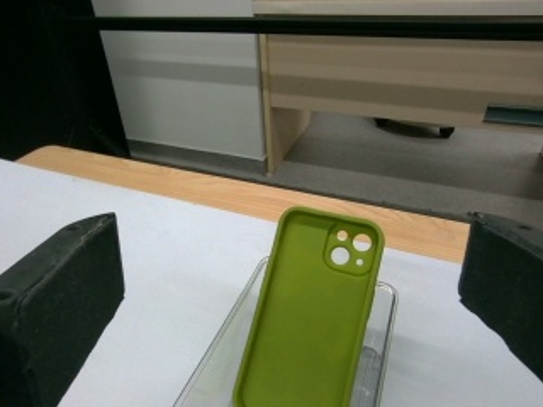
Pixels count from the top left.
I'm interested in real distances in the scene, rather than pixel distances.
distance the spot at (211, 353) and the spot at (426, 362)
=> 170 millimetres
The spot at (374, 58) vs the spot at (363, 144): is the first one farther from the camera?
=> No
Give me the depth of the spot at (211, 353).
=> 219 millimetres
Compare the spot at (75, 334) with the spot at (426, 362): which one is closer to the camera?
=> The spot at (75, 334)
